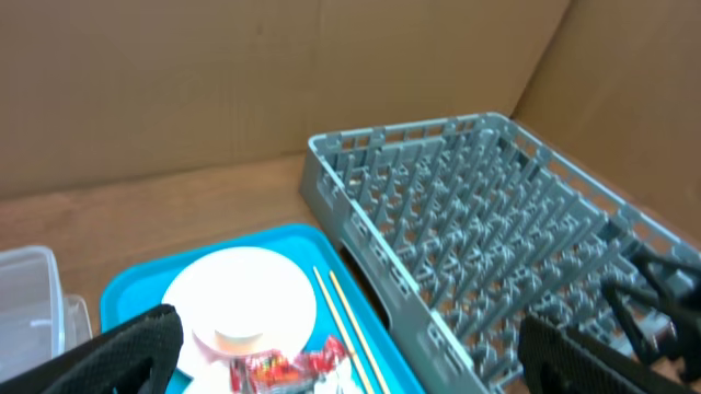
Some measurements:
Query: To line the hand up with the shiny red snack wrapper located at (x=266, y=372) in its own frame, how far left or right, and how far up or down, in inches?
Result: 3.5 in left; 10.0 in down
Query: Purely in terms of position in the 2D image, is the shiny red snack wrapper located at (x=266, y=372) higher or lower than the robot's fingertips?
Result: Lower
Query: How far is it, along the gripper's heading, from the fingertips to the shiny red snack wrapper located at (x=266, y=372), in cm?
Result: About 18.0 cm
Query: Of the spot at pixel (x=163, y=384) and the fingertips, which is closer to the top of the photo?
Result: The fingertips
